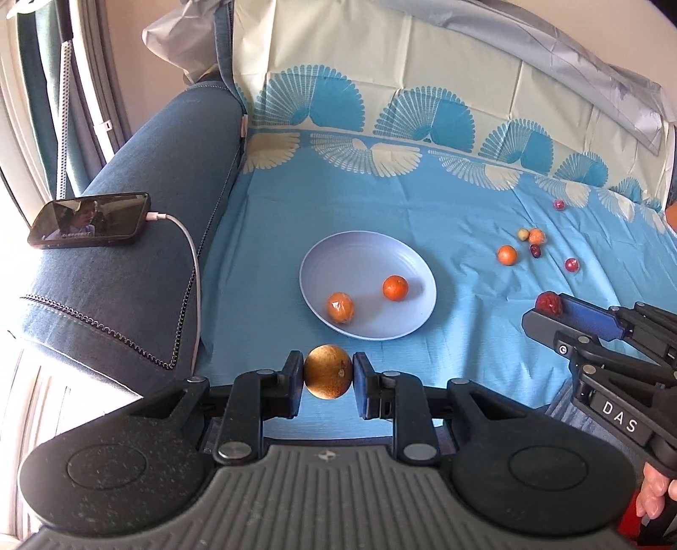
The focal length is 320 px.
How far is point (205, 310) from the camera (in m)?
0.39
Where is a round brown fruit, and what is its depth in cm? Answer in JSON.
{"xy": [328, 377], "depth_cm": 13.1}
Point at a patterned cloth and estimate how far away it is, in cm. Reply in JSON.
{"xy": [423, 203], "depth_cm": 60.1}
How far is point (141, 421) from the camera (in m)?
0.06
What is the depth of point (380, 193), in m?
0.61
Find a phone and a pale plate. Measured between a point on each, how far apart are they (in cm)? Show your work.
Phone: pixel (91, 220), depth ~ 27.1 cm
Pale plate: pixel (315, 258), depth ~ 46.2 cm
Offset across the image ~ 24.6 cm
Depth offset = 46.2 - 27.1 = 19.1 cm
Total distance = sqrt(offset across the image**2 + depth offset**2) = sqrt(24.6**2 + 19.1**2) = 31.1 cm
